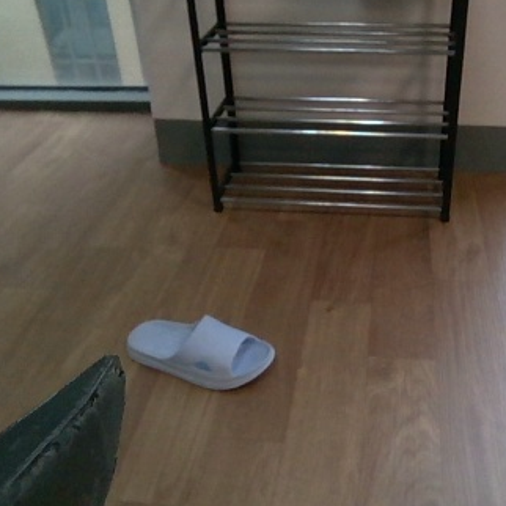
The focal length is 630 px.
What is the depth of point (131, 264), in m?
1.09
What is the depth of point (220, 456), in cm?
75.6
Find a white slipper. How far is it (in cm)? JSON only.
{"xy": [209, 352], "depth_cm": 84.0}
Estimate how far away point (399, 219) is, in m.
1.22
